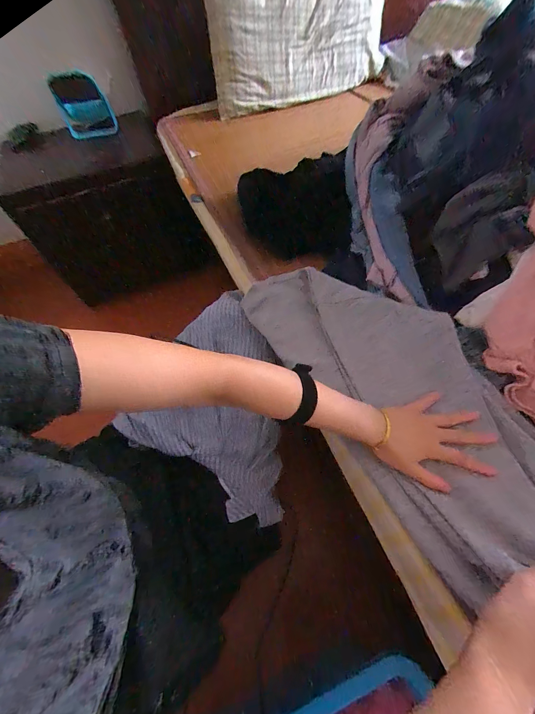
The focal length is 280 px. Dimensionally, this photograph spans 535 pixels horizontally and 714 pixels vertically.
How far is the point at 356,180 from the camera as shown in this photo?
2.023ft

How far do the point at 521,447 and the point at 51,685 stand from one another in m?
0.53

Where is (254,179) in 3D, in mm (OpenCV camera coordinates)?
(-33, -468, 746)

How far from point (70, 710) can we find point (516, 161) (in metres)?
0.77

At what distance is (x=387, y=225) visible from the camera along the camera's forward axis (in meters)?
0.55

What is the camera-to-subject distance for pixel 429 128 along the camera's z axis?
0.55 m

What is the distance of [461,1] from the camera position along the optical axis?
1.08 m

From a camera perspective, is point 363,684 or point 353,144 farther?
point 353,144

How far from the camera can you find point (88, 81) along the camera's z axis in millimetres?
879

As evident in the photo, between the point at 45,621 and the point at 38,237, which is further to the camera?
the point at 38,237

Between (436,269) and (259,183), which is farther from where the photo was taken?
(259,183)

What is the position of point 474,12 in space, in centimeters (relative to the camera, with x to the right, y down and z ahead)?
(75.8, -126.0, 103.8)

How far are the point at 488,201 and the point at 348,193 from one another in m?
0.29

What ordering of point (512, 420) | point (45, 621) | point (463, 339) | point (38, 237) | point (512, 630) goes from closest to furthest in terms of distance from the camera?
point (45, 621) < point (512, 630) < point (512, 420) < point (463, 339) < point (38, 237)

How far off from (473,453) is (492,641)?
20.6 cm

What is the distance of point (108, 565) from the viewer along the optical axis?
25.5cm

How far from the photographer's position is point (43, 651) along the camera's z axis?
18.7cm

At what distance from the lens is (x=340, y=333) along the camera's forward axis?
500mm

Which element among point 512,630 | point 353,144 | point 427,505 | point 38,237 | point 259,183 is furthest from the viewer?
point 38,237

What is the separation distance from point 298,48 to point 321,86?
0.462ft

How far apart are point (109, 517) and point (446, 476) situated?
1.318ft

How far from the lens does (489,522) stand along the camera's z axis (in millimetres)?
338

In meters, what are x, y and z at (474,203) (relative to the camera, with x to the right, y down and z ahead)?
(0.340, -0.251, 0.465)
